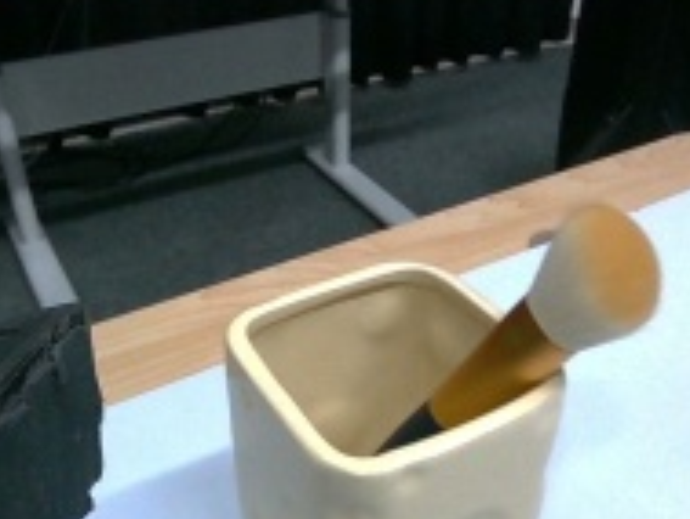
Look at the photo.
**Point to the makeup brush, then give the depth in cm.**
<545, 323>, 21 cm

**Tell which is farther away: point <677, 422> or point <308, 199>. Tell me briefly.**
Point <308, 199> sits farther back.

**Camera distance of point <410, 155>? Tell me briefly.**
The camera is 211 cm from point <410, 155>.

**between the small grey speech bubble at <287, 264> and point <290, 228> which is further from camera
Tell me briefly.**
I can't tell, because I don't see any small grey speech bubble.

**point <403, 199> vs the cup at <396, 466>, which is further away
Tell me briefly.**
The more distant is point <403, 199>.

